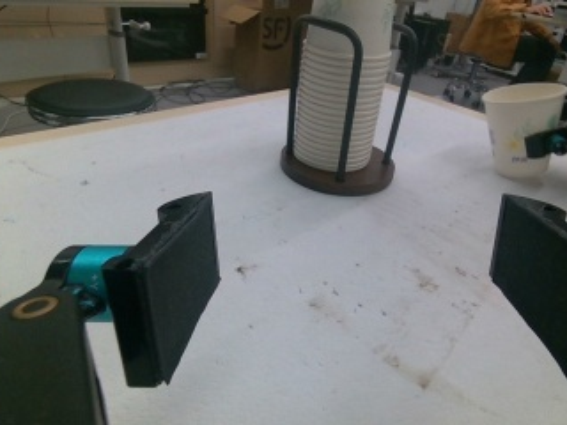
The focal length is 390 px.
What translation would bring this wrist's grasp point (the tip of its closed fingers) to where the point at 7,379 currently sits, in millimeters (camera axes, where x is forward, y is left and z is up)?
(-61, 55, -13)

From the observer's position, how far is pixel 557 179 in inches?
15.65

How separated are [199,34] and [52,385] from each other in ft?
10.018

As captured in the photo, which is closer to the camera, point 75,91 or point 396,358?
point 396,358

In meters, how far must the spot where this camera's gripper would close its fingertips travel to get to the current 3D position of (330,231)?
0.169

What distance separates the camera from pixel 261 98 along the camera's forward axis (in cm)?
53.6

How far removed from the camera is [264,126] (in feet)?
1.455

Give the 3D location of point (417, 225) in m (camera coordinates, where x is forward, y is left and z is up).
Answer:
(0.295, -0.106, -0.011)

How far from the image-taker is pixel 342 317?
0.690ft

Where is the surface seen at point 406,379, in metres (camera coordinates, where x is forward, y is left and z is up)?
(0.180, -0.059, -0.081)

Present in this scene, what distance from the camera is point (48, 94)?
3.546 feet

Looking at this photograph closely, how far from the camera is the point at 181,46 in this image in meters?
2.731

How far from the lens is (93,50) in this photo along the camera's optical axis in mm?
1897

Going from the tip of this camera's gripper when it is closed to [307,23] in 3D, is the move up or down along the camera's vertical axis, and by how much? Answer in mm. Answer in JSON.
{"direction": "up", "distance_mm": 150}

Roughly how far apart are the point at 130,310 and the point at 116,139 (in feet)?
1.147

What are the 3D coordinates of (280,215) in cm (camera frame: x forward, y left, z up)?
(29.3, 0.1, -0.2)

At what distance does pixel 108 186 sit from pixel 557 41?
10.711ft

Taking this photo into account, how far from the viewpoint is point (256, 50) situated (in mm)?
2604

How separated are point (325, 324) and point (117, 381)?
0.328 ft

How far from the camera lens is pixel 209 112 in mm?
467

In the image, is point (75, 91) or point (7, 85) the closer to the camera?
point (75, 91)

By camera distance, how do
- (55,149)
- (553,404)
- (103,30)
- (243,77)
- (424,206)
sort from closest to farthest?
(553,404)
(424,206)
(55,149)
(103,30)
(243,77)

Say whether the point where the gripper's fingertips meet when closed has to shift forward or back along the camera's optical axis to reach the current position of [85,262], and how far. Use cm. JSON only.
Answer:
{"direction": "back", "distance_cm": 3.2}

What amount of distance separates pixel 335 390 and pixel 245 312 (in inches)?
2.49

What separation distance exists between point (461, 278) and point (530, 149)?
198mm

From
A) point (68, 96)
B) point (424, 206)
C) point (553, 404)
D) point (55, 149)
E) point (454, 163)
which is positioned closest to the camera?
point (553, 404)

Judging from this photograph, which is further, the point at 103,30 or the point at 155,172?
the point at 103,30
